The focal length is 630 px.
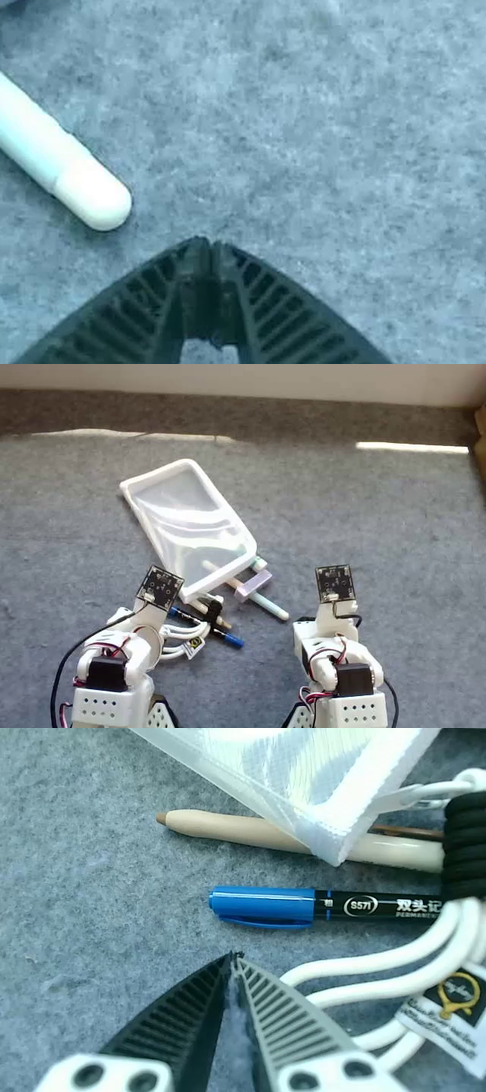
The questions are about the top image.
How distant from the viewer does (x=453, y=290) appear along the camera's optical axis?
0.137 meters

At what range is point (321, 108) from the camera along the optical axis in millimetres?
140

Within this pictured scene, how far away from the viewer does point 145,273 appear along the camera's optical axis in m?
0.115

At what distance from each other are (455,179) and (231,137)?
51 millimetres

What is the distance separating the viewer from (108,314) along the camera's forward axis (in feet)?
0.344

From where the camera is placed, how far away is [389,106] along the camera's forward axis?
0.461ft

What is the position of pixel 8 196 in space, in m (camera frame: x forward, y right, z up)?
(0.139, -0.051, -0.003)

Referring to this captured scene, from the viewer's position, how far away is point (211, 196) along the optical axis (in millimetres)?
138

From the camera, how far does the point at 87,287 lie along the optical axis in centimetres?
13.7

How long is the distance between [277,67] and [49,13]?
53 millimetres

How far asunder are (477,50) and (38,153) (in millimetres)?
99

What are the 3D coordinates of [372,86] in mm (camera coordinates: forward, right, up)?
(141, 29, 22)

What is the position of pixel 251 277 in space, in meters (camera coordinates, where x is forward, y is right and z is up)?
(0.118, 0.002, -0.018)

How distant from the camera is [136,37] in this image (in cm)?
14.1

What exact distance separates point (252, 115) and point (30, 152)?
0.155 feet

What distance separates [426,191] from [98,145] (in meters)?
0.073

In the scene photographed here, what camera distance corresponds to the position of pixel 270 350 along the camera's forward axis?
9.8cm
